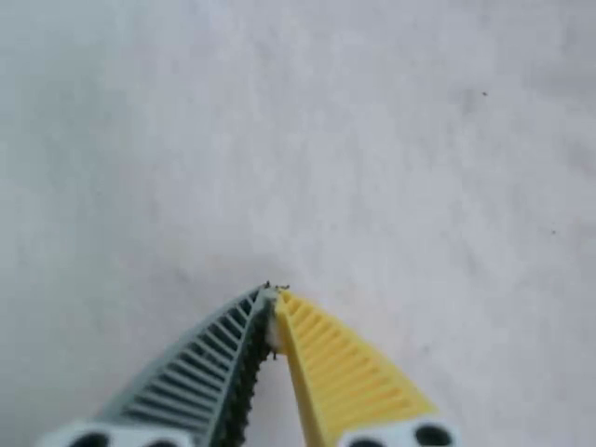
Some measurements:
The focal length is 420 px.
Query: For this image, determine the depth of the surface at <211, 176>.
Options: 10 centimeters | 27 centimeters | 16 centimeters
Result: 16 centimeters
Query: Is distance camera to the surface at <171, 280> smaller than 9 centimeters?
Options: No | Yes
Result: No
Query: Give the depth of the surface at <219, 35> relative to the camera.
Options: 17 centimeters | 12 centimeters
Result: 17 centimeters
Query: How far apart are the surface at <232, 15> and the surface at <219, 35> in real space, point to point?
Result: 1 centimeter
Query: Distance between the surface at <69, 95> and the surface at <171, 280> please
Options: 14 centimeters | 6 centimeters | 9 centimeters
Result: 9 centimeters
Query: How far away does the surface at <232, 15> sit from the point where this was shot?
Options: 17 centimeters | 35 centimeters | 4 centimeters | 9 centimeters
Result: 17 centimeters
